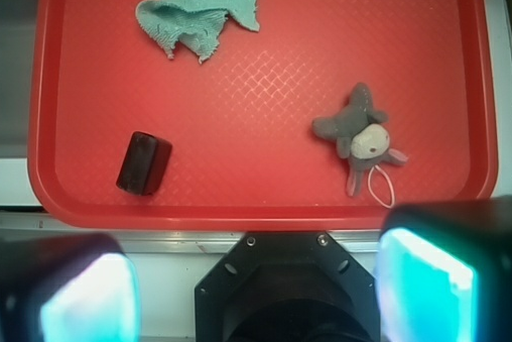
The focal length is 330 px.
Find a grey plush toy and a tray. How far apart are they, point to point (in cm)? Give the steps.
Grey plush toy: at (363, 131), depth ≈ 28.2 cm
Tray: at (286, 39), depth ≈ 32.8 cm
Difference in the image plane ≈ 11.0 cm
Depth difference = 32.8 - 28.2 = 4.6 cm
Distance = √(difference in the image plane² + depth difference²) = √(11.0² + 4.6²) = 11.9 cm
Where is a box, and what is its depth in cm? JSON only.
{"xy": [144, 162], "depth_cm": 27.0}
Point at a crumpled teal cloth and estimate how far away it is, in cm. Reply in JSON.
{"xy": [200, 6], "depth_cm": 32.2}
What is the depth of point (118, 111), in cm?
31.6
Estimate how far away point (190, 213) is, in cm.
29.5
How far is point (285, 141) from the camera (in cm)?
31.6
